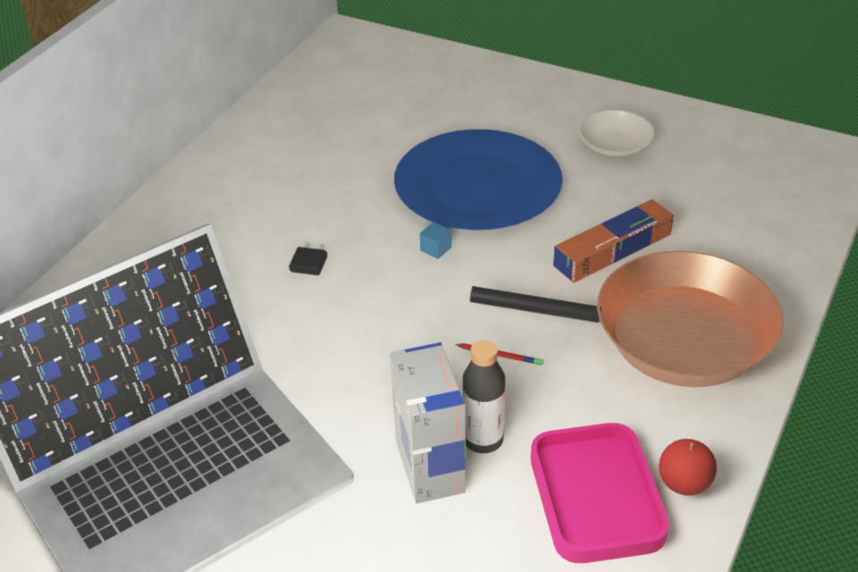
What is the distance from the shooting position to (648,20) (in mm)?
3704

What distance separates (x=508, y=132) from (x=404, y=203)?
24.4 cm

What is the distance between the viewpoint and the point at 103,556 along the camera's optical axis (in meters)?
1.325

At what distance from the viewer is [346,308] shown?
1.636m

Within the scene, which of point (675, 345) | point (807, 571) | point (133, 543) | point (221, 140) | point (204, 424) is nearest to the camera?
point (133, 543)

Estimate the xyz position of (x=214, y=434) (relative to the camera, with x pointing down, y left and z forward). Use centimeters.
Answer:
(18.2, 26.3, 145.3)

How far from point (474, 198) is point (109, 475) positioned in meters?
0.696

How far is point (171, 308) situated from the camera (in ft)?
4.778

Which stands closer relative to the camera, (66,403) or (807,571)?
(66,403)

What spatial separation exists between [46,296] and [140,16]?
0.542 metres

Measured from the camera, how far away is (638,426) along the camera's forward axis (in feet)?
4.804

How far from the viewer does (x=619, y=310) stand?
5.293 ft

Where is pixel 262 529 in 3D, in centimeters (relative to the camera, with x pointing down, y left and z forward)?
(27.6, 18.9, 134.9)

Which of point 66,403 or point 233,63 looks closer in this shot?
point 66,403

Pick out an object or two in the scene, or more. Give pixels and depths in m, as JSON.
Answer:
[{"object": "bowl", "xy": [616, 132], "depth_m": 1.928}, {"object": "bottle", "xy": [483, 399], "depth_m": 1.374}]

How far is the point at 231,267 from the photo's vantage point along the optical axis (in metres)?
1.706

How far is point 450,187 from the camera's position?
6.002ft

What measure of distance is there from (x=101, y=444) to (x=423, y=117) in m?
0.816
